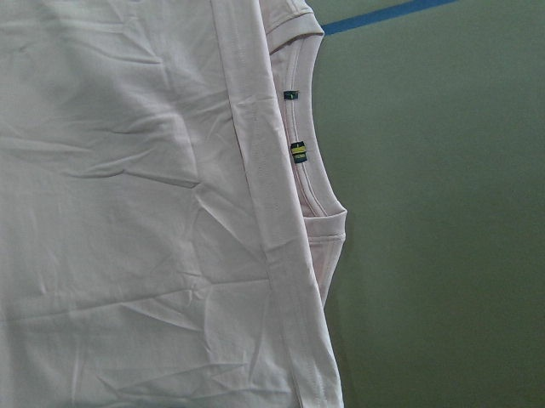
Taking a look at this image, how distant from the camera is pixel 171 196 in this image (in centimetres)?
34.9

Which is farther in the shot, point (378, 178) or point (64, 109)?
point (64, 109)

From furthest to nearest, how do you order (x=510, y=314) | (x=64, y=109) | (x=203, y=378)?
(x=64, y=109) → (x=203, y=378) → (x=510, y=314)

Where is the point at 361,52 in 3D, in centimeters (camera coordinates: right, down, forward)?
(7.5, -12.8, 33.5)

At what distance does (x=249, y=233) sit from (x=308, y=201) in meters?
0.058

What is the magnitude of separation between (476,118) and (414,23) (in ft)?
0.312

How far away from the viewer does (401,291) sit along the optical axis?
1.040 ft

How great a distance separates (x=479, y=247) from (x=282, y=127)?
186 millimetres

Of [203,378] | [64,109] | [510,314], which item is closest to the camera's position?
[510,314]

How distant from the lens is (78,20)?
0.375 m

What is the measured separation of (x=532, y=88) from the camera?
0.312 m

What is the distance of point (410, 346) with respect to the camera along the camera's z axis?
0.313 metres

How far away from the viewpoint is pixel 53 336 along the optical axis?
35.8cm

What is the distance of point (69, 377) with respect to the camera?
35.2 cm

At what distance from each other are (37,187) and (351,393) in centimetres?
33.5

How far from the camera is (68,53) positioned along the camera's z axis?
37.3cm

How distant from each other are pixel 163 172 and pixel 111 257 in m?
0.091

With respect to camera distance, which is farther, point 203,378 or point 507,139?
point 203,378

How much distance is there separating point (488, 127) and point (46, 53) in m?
0.404

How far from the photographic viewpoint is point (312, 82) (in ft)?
1.114

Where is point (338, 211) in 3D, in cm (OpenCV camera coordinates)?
(5.4, 0.7, 32.9)

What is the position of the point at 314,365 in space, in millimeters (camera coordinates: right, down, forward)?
(34, 133, 322)

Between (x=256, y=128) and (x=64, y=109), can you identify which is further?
(x=64, y=109)
